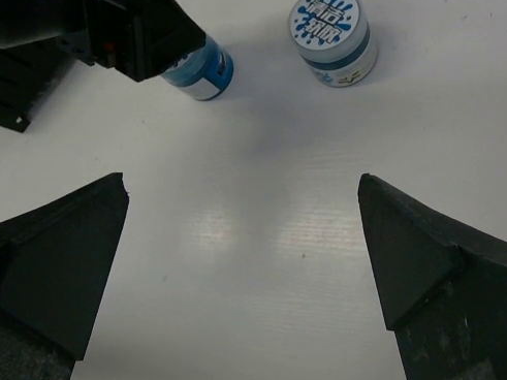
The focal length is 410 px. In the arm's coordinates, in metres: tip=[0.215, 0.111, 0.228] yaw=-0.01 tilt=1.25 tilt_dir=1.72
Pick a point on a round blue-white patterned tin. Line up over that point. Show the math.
Round blue-white patterned tin: pixel (328, 27)
Going straight down, the gripper lands at: (367, 236)
Offset right in the picture: about -0.003 m
Offset up in the picture: about 0.157 m
Picture right, in the arm's axes = (cos(yaw), sin(yaw)) = (cos(-0.01), sin(-0.01)) = (1.000, -0.010)
Picture up, in the arm's axes = (-sin(yaw), cos(yaw)) = (0.010, 1.000)
Move = offset right * picture right + offset up * picture up = -0.003 * (1.000, -0.010) + 0.157 * (0.010, 1.000) = (-0.001, 0.157) m
Goal = tip + move = (0.215, 0.111) + (-0.001, 0.157) = (0.214, 0.268) m
Distance to move = sqrt((-0.001)^2 + 0.157^2) = 0.157 m
Lined up already (within 0.02 m)? 0.157 >= 0.02, so no
